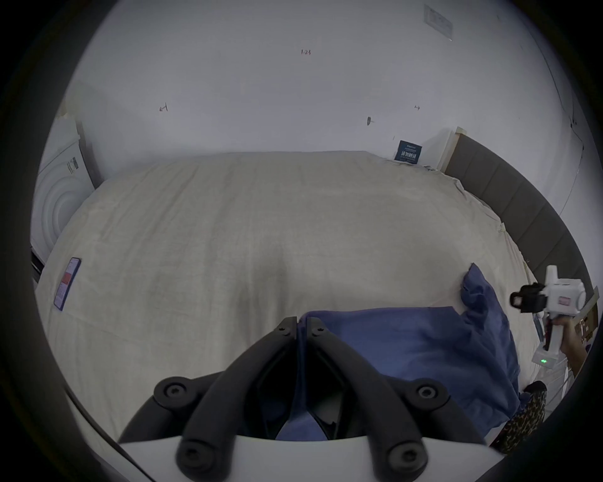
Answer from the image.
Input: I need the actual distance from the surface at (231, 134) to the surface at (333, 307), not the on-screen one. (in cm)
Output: 81.7
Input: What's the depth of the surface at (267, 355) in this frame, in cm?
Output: 6.9
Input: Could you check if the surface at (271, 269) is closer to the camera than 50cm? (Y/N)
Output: Y
